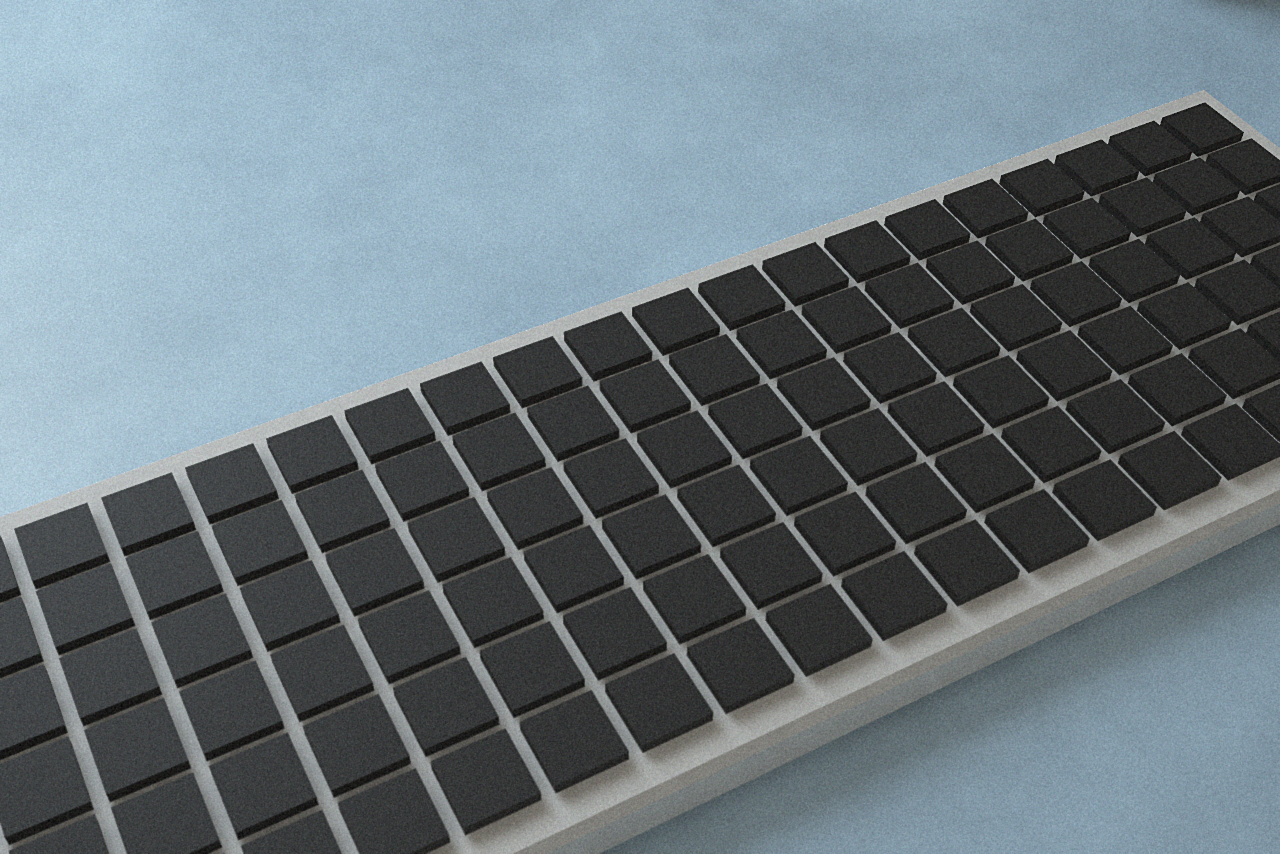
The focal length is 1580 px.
What distance is pixel (569, 787) from the camera at? In m, please. 0.304 metres.
Say how far the keyboard at (662, 524) is from pixel (1274, 585). In m, please. 0.140 metres.
In three-dimensional space, how far apart are pixel (1022, 354) and pixel (569, 787)? In m, please. 0.158 metres.
Determine whether pixel (812, 491) or pixel (1163, 117) is closer to the camera. Pixel (812, 491).
Give me the depth of the keyboard at (662, 524). In m, please. 0.345 metres.
Say whether pixel (1022, 354) is located less than 0.9 metres from the camera that shot this. Return a boolean. True
camera to pixel (809, 295) distance pls
In m, please. 0.397 metres.
